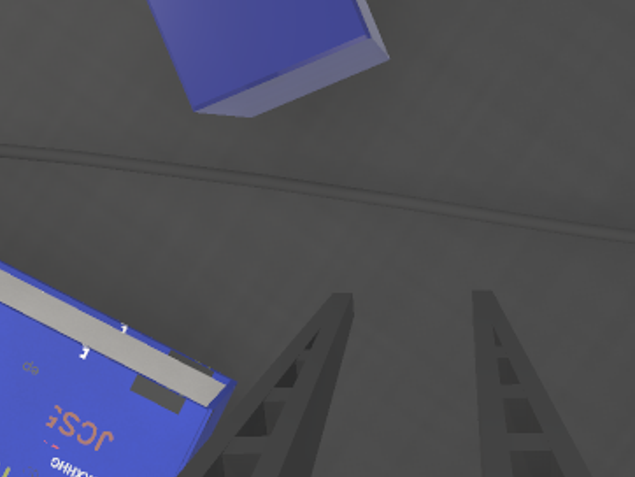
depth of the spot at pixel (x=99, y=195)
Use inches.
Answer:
Maybe 8.0in.
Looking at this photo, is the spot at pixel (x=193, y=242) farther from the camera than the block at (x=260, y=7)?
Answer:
yes
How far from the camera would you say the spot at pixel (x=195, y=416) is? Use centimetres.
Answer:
The depth is 18.5cm.
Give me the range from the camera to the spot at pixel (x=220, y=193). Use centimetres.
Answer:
19.5cm or so.
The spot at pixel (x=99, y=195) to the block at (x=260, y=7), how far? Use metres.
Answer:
That's roughly 0.089m.
